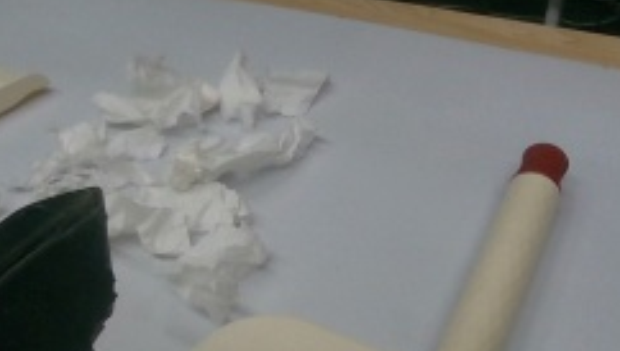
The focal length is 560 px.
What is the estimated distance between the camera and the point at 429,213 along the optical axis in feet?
0.856

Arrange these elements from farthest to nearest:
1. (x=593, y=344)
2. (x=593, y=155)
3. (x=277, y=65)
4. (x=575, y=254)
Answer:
(x=277, y=65)
(x=593, y=155)
(x=575, y=254)
(x=593, y=344)

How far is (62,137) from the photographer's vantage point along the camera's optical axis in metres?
0.305

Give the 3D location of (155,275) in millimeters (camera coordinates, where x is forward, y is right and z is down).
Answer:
(242, -67, 43)

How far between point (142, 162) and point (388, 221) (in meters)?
0.143

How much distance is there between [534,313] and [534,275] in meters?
0.020

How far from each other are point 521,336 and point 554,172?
8.4cm

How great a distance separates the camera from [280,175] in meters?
0.293

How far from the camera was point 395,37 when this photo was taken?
41.8cm

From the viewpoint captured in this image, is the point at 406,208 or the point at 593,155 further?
the point at 593,155

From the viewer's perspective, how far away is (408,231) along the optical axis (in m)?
0.253

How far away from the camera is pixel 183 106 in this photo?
32.9 cm

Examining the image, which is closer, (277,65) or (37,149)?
(37,149)

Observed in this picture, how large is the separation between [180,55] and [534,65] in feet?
0.826

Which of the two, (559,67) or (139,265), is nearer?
(139,265)

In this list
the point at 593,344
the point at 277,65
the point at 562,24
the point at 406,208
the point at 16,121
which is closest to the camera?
the point at 593,344

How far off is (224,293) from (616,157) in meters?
0.211

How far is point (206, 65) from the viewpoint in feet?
1.318

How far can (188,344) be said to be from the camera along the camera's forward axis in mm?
212

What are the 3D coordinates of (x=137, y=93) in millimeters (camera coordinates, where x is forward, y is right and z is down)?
(336, -103, -49)

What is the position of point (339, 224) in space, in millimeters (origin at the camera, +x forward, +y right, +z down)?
(260, 14, 23)

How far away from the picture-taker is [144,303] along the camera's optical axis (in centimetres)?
23.0

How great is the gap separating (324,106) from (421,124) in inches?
2.46
